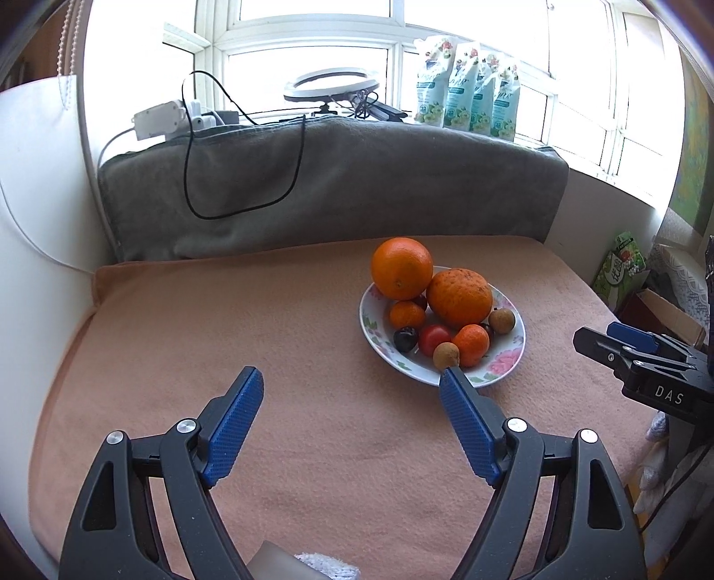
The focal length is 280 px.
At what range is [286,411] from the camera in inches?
8.45

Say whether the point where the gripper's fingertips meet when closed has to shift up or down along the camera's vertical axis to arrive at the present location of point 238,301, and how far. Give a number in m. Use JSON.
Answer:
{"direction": "up", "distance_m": 0.028}

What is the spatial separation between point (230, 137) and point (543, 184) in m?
0.517

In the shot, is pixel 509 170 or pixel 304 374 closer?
pixel 304 374

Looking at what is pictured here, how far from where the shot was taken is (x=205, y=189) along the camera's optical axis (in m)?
0.308

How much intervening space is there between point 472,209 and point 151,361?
0.503 m

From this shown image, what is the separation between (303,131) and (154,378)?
13.39 inches

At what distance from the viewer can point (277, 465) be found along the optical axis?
6.89 inches

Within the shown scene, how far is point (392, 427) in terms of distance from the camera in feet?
0.667

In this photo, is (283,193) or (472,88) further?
(472,88)

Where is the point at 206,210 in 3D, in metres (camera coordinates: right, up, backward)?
(-0.200, 0.118, -0.328)

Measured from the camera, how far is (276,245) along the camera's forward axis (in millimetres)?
377

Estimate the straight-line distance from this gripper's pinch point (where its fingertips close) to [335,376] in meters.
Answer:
0.123

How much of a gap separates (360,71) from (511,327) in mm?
721

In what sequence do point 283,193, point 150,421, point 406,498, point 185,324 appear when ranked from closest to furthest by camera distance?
point 406,498 < point 150,421 < point 185,324 < point 283,193

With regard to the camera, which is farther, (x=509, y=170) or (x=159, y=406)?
(x=509, y=170)

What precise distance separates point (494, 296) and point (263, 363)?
0.270 meters

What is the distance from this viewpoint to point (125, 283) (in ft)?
1.063

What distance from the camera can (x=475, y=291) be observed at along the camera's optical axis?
0.254 meters

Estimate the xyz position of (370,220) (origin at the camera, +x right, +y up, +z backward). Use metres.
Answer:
(0.027, 0.108, -0.380)

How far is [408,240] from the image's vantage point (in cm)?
26.9

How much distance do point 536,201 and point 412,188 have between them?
26.5cm

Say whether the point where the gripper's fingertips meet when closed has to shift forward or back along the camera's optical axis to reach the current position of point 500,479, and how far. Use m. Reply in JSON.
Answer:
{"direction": "back", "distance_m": 0.076}

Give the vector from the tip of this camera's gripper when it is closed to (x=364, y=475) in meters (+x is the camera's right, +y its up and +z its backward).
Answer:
(0.009, -0.098, -0.041)

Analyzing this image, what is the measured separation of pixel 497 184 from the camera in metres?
0.380

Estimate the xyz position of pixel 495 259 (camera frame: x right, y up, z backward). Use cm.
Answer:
(23.4, 6.1, -40.2)

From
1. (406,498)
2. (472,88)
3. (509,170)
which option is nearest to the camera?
(406,498)
